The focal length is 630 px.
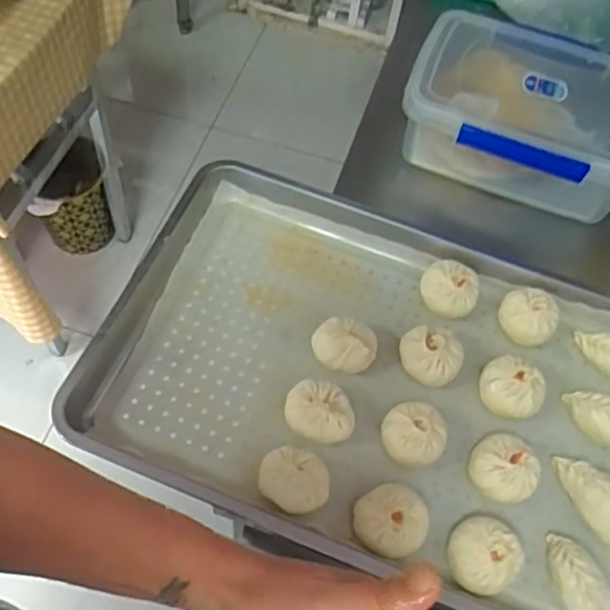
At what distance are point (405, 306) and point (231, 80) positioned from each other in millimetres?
1591

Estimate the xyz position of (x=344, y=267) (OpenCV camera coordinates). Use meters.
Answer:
(0.047, -0.042, 0.758)

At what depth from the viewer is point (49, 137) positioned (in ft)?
3.993

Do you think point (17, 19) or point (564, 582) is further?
point (17, 19)

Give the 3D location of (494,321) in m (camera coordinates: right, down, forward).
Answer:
(0.215, 0.021, 0.731)

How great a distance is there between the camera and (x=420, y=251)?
0.761m

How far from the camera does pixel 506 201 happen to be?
846 mm

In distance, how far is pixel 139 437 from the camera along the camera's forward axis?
2.044 feet

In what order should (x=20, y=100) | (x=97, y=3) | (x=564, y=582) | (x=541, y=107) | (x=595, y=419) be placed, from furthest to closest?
(x=97, y=3) > (x=20, y=100) > (x=541, y=107) > (x=595, y=419) > (x=564, y=582)

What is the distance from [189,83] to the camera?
6.997 feet

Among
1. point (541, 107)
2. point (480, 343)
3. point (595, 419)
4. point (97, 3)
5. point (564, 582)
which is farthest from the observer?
point (97, 3)

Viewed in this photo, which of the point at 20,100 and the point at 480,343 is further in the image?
the point at 20,100

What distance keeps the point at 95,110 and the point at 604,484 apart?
119.8 centimetres

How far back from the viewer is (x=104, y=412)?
631 millimetres

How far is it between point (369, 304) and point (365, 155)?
0.264m

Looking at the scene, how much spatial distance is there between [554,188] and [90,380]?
61.0cm

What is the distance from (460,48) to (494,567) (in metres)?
0.642

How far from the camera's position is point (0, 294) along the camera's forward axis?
1.221 metres

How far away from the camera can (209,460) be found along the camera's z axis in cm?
61.5

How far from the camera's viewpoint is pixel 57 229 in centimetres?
161.3

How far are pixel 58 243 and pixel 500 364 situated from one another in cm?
133.8

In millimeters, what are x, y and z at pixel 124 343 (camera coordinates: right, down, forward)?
(-194, 43, 667)

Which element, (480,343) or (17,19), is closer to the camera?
(480,343)
